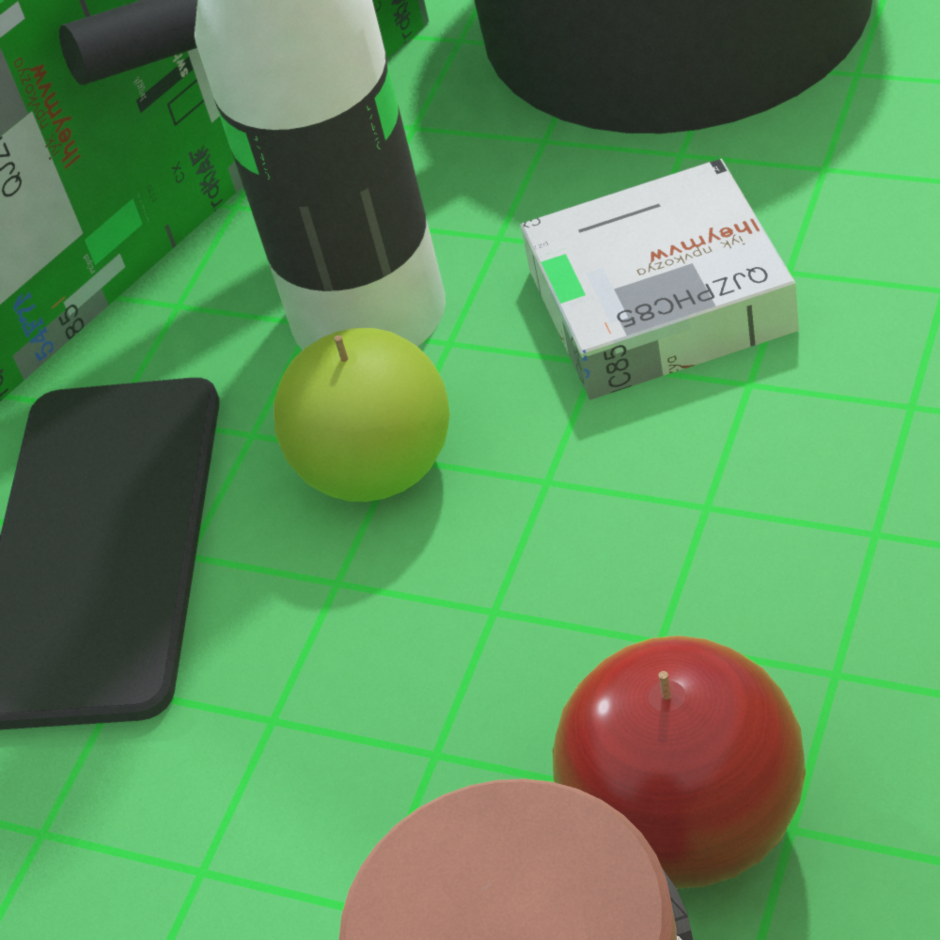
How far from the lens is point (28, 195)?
0.76 m

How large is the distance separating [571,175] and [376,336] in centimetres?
15.4

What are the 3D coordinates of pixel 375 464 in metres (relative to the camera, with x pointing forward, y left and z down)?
(0.696, 0.031, -0.002)

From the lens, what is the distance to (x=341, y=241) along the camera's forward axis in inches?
28.61

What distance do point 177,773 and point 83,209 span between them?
23.4 centimetres

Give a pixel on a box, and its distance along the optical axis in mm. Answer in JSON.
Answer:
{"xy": [659, 278], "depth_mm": 742}

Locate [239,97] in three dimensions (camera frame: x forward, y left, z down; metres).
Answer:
(0.684, 0.076, -0.122)

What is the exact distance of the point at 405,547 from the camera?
0.71 meters

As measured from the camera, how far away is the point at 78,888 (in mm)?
647

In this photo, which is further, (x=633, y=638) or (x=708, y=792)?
(x=633, y=638)

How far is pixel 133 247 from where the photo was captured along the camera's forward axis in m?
0.82

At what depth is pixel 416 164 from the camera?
0.84 m

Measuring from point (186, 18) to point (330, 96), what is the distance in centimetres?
9.0

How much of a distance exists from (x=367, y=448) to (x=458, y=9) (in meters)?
0.29

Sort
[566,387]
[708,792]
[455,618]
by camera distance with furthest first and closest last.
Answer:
[566,387] → [455,618] → [708,792]

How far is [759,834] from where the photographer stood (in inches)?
22.65

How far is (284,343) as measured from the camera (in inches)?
31.08

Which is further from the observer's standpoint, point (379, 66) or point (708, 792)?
point (379, 66)
